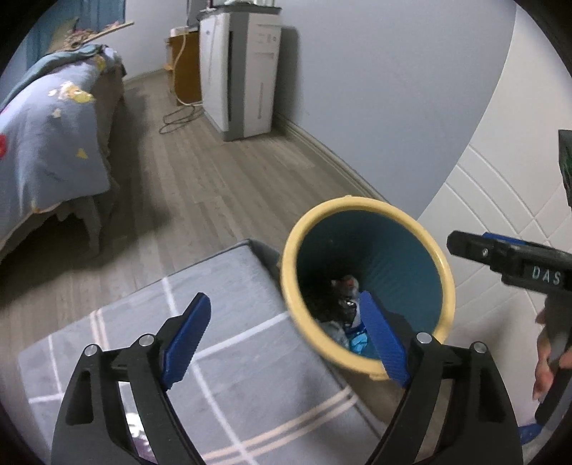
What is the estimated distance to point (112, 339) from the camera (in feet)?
0.625

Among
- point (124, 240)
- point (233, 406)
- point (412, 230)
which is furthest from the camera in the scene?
point (124, 240)

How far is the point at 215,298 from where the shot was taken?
248 millimetres

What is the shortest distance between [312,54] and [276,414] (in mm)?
945

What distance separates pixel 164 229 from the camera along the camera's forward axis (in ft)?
1.865

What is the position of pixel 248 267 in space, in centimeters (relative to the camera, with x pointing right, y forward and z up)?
(-4.9, 27.6, -4.0)

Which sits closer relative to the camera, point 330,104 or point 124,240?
point 124,240

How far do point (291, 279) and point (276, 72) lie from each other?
0.856m

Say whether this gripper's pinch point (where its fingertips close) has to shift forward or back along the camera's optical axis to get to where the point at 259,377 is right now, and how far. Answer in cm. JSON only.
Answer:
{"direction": "forward", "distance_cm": 7.1}

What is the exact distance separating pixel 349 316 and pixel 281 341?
0.203 m

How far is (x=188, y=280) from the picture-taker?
256 millimetres

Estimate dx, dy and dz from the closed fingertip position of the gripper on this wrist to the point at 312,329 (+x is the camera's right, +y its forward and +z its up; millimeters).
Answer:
(26, 77, -59)

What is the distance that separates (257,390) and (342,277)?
297 millimetres

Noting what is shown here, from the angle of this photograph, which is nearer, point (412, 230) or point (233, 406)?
point (233, 406)

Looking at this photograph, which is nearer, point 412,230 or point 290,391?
point 290,391

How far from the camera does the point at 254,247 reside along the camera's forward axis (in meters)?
0.317

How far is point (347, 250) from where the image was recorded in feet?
1.333

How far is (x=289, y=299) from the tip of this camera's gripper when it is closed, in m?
0.100

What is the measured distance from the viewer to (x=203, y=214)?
61.8 centimetres

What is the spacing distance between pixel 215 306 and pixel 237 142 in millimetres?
809

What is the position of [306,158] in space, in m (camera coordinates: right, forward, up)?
(0.081, 0.844, 0.312)

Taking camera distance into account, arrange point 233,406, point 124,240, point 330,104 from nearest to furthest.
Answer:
point 233,406 < point 124,240 < point 330,104

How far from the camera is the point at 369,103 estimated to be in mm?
526

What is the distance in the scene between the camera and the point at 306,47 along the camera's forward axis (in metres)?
0.590

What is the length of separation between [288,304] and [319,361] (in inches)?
2.97

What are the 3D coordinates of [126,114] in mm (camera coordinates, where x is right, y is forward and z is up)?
(-1140, 1067, 865)

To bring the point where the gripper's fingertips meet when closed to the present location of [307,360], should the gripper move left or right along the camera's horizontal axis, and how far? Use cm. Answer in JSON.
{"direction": "right", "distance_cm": 2.3}
